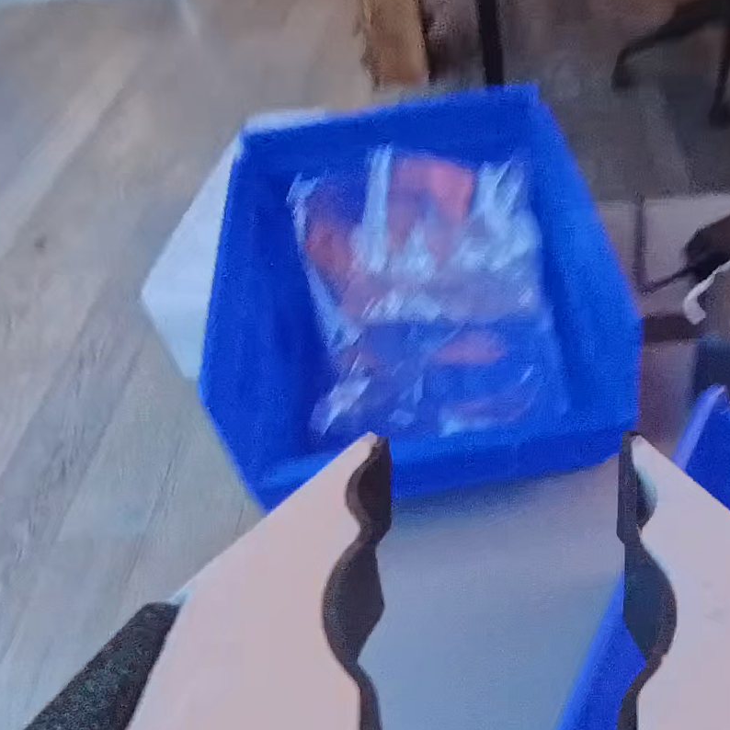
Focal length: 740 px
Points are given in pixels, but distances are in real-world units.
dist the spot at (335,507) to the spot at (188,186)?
Straight line: 2.39 meters.

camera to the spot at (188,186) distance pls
I'd say 2.41 meters.

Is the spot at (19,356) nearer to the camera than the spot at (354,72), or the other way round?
It's the spot at (19,356).

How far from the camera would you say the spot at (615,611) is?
I'd estimate 0.24 meters.

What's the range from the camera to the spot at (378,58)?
The camera is 2.60 meters from the spot at (378,58).

